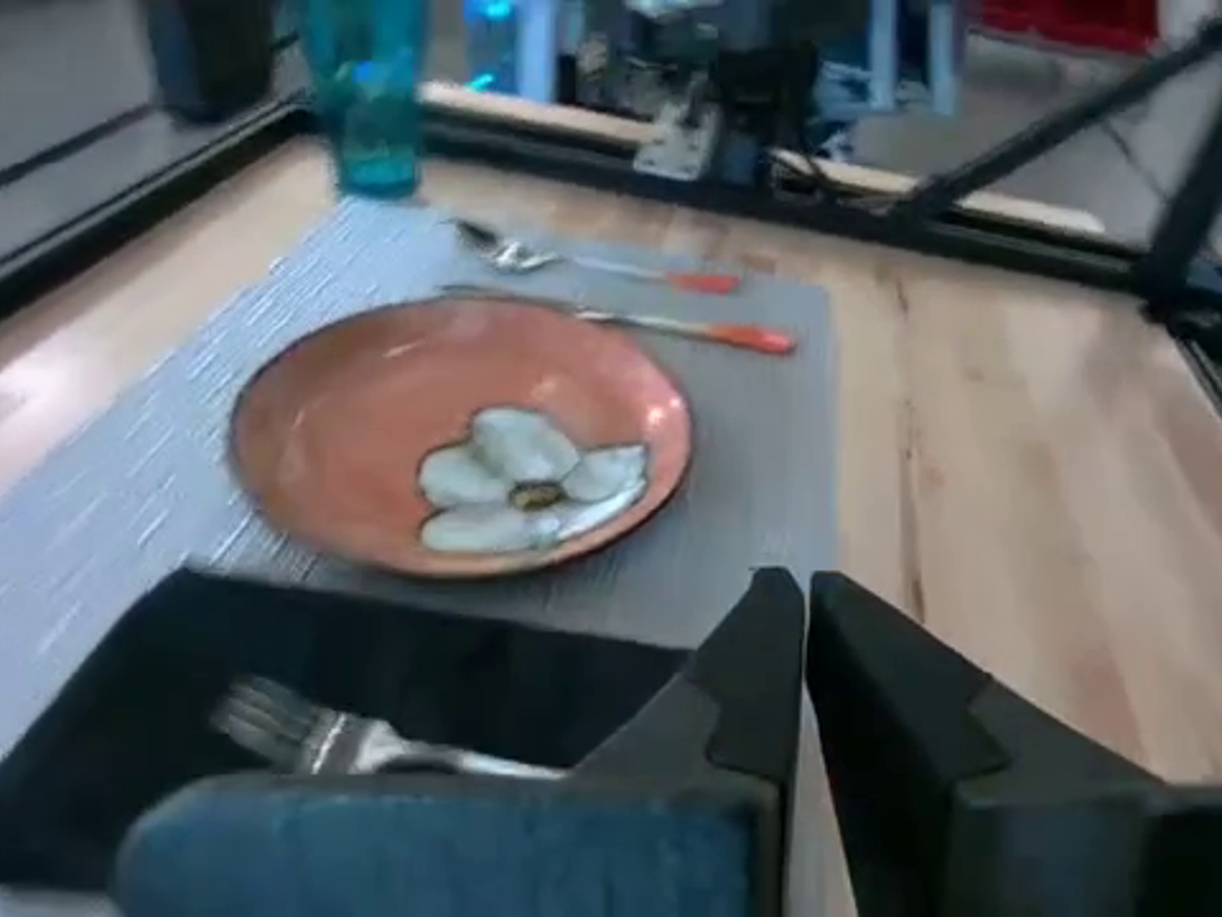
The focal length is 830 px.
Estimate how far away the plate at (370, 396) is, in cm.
37.6
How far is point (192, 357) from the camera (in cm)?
42.7
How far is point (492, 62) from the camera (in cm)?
254.7
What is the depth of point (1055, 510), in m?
0.448
